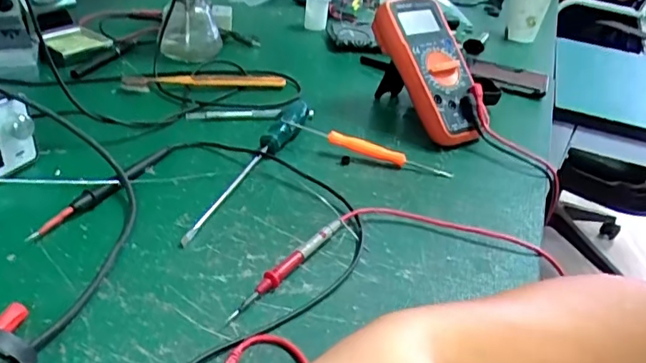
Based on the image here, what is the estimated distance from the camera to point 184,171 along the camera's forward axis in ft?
1.587

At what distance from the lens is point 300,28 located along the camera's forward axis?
2.830ft

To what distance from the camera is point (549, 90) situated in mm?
718

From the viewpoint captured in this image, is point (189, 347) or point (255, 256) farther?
point (255, 256)

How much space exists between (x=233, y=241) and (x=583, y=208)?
59.20 inches

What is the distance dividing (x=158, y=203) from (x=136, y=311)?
0.120 m

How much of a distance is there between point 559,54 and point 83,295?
0.775 meters

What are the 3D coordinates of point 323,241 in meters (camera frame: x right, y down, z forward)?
(0.000, 0.046, 0.411)

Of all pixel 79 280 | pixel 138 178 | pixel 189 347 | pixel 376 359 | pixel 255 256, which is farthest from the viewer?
pixel 138 178

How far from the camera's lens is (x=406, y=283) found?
397 millimetres

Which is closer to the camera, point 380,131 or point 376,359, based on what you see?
point 376,359

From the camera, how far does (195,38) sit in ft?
2.344

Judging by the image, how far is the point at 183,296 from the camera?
36.5 centimetres

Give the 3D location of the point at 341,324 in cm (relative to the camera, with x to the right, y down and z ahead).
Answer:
(1.3, 9.5, 35.9)

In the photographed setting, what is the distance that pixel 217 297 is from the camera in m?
0.365

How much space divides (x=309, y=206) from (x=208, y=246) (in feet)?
0.311

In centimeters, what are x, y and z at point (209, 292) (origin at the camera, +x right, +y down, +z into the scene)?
(-7.8, 7.6, 36.9)

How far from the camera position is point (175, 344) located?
0.330 m

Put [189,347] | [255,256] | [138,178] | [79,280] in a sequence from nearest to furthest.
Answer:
1. [189,347]
2. [79,280]
3. [255,256]
4. [138,178]

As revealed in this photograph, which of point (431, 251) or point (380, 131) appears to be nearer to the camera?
point (431, 251)

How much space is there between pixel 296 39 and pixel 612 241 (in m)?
1.395

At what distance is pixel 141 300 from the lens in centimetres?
35.9

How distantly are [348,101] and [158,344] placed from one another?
0.392 meters
